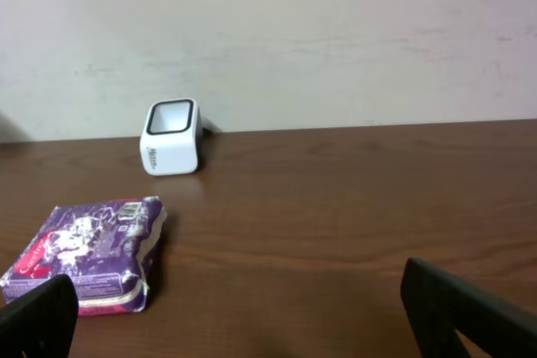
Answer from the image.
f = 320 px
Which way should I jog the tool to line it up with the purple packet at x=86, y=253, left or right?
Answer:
left
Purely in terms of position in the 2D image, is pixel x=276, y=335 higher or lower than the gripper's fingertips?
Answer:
lower
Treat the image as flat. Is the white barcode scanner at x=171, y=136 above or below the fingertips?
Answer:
above
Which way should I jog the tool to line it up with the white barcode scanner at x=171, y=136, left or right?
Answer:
left
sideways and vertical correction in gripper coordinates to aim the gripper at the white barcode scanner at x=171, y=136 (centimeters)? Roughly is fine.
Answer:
left by 9; down by 8
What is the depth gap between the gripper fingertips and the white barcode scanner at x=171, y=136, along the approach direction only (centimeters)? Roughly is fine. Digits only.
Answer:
40
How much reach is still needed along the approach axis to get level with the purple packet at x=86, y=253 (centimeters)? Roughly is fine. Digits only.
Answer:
16
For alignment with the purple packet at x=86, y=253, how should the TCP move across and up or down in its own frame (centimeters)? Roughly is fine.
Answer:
left by 13; down by 11
